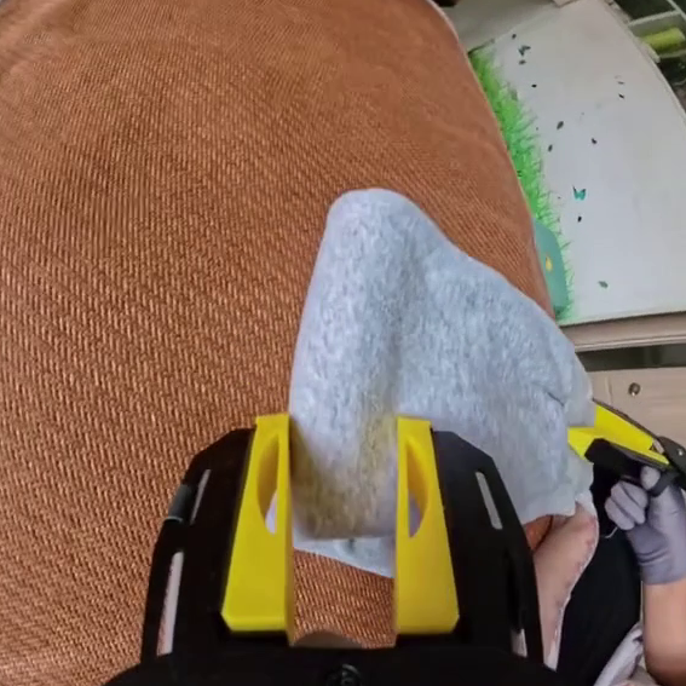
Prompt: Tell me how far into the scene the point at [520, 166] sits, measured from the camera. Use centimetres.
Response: 205.5 centimetres

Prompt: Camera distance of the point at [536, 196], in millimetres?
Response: 2017 millimetres

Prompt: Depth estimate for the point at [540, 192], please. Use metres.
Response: 1.994 metres

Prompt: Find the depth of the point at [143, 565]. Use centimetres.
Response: 19.8 centimetres

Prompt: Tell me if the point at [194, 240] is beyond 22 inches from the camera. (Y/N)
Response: N

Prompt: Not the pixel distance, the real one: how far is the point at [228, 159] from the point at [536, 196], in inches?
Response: 92.7 inches

